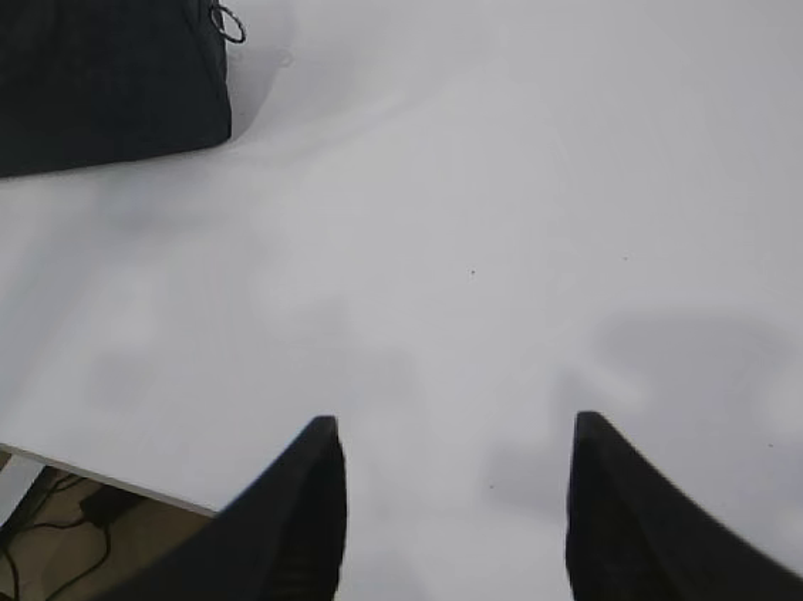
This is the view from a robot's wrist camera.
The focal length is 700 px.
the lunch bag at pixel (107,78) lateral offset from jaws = 20.5 cm to the left
